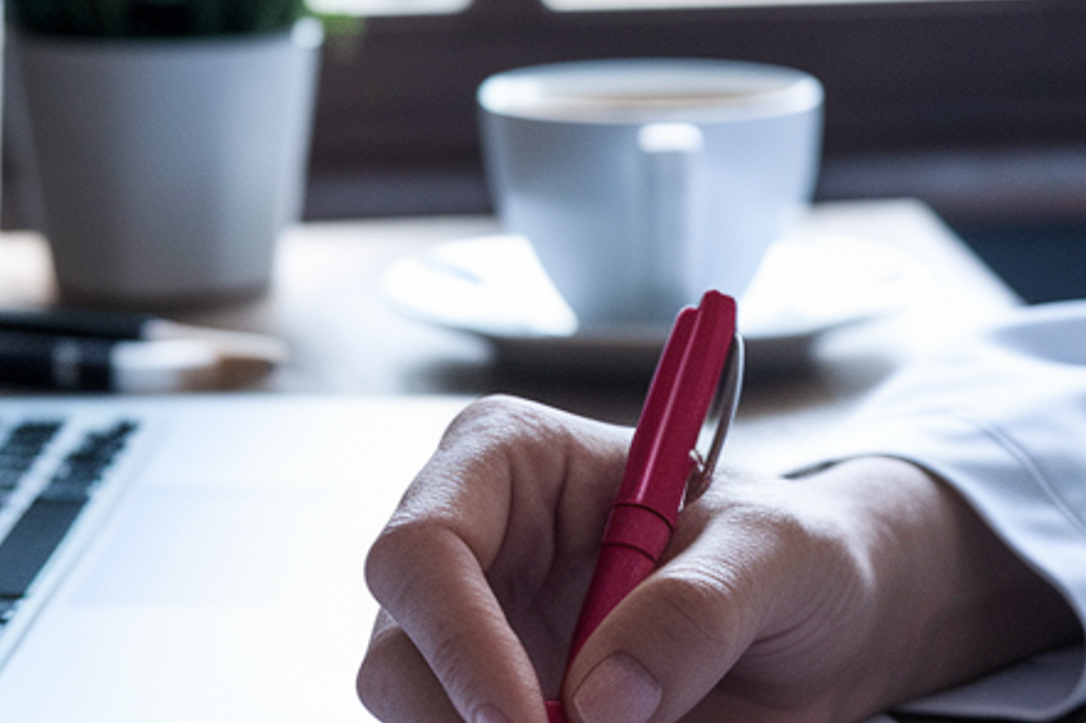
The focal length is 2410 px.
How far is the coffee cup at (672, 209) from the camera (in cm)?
98.0
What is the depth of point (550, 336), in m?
1.033
